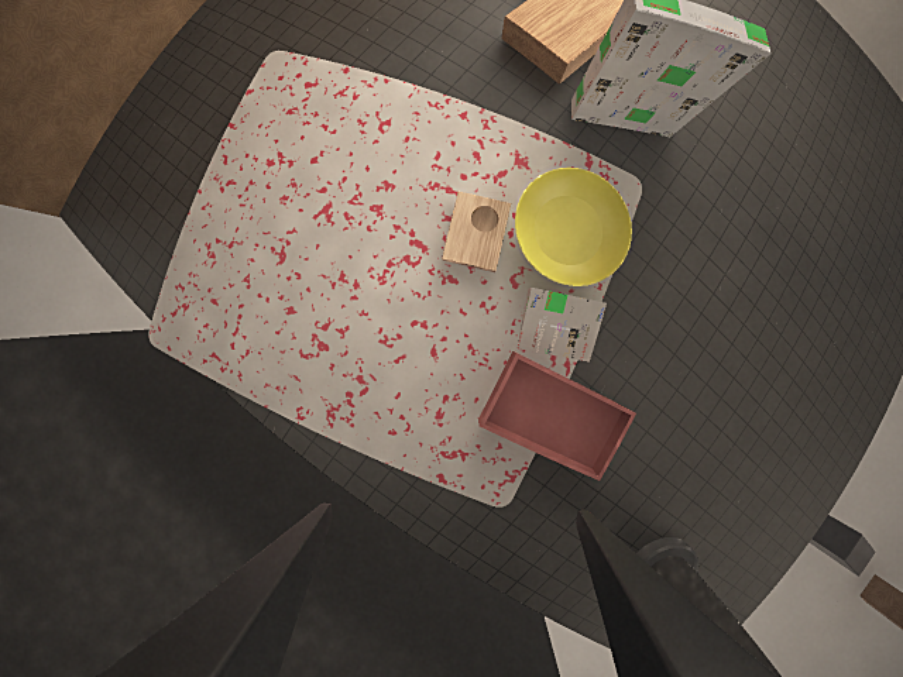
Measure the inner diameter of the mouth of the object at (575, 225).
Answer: Approx. 10.9cm.
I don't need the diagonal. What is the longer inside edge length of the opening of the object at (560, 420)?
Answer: Approx. 12.4cm.
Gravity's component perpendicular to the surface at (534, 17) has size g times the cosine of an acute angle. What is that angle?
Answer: Approx. 0°.
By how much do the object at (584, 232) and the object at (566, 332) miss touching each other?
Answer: Approx. 1.0cm.
